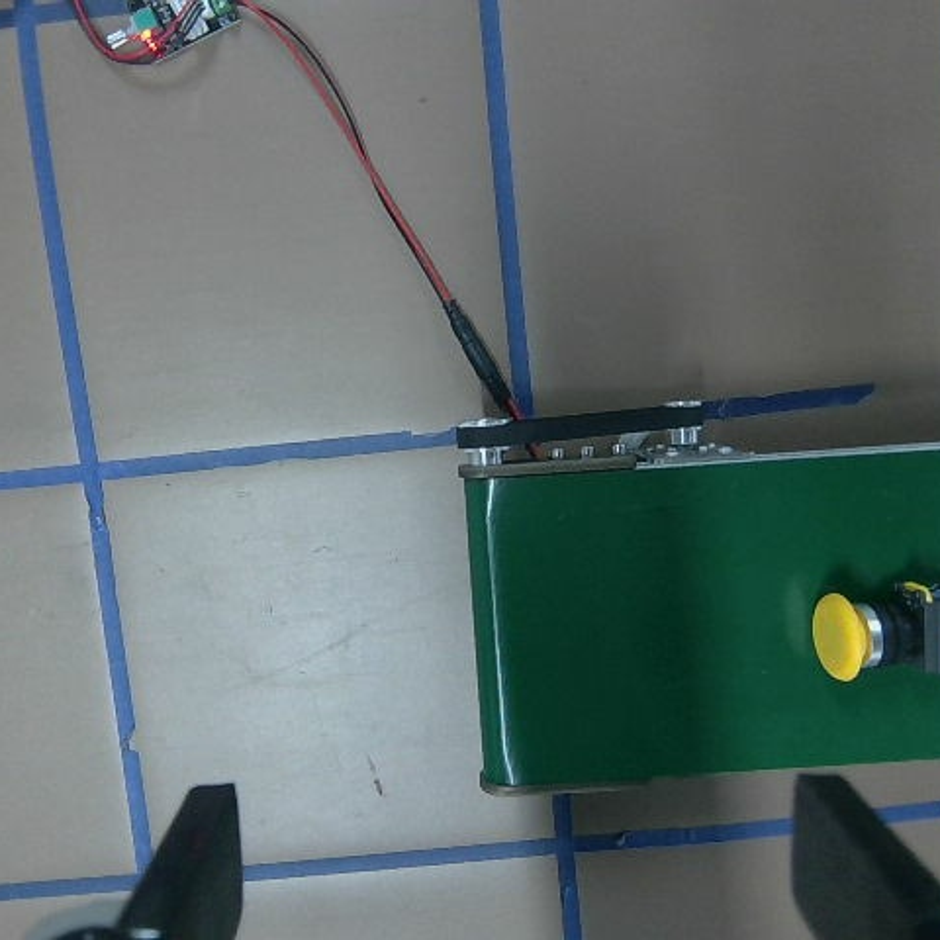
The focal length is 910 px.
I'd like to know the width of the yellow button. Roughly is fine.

3 centimetres

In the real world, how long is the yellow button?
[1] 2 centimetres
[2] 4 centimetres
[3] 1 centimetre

[2] 4 centimetres

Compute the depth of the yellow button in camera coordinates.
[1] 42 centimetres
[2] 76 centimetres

[1] 42 centimetres

